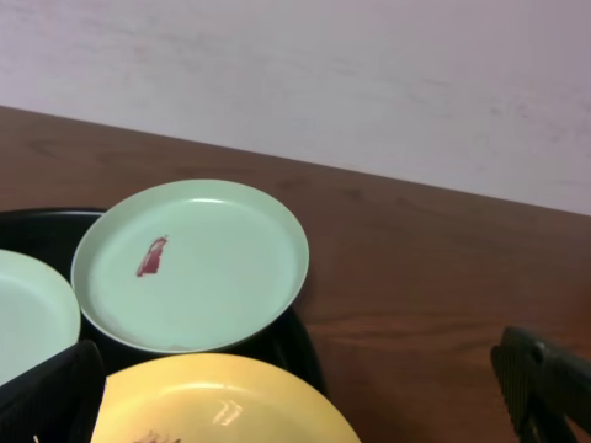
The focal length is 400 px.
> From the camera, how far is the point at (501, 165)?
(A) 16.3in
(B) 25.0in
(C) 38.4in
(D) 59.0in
B
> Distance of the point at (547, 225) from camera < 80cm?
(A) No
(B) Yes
B
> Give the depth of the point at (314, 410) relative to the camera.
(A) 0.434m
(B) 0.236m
B
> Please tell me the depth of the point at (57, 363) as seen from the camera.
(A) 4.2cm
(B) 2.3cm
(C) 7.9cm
C
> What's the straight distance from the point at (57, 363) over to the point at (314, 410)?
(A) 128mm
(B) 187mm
B
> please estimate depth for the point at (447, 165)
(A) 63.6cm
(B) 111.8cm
A
